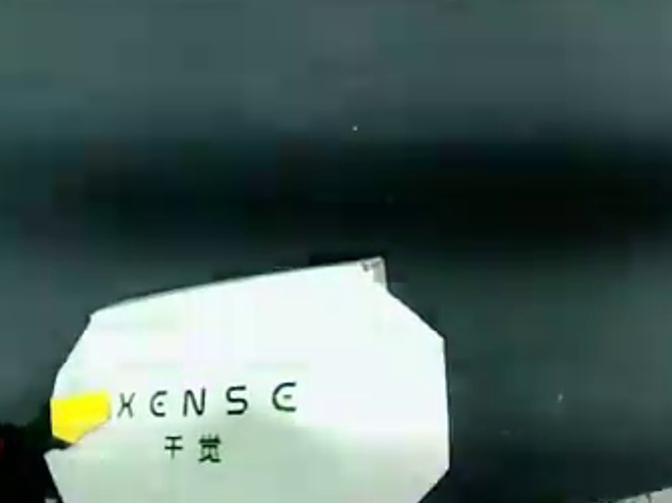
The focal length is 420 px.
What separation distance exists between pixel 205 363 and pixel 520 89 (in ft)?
0.77

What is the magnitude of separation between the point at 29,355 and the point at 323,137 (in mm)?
358

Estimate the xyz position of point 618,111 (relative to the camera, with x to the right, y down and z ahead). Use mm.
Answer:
(160, -96, 201)

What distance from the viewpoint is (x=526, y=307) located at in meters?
0.23

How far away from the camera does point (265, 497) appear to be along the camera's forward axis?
0.17 metres

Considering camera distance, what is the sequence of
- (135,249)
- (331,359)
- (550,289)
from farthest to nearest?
1. (135,249)
2. (550,289)
3. (331,359)

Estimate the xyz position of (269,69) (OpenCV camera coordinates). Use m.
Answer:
(-0.042, -0.117, 0.246)

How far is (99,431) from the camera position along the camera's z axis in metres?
0.22

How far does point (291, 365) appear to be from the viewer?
205 millimetres

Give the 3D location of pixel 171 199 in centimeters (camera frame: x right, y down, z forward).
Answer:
(-11.1, -4.1, 27.3)

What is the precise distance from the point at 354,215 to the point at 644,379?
8.57 inches

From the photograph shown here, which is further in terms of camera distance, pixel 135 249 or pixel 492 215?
pixel 135 249

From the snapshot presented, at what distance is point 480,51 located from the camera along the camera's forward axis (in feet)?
0.71

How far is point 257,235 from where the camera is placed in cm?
26.2

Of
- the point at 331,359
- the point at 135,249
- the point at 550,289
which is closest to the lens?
the point at 331,359

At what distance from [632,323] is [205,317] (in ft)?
0.86

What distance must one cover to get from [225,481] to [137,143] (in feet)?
0.76

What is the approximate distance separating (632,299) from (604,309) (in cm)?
2.1

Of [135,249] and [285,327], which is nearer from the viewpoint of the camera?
[285,327]

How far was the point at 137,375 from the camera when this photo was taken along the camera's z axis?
231 millimetres

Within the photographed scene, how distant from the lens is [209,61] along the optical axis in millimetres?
254

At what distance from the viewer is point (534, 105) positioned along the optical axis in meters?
0.21

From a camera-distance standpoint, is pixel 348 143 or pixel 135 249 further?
pixel 135 249
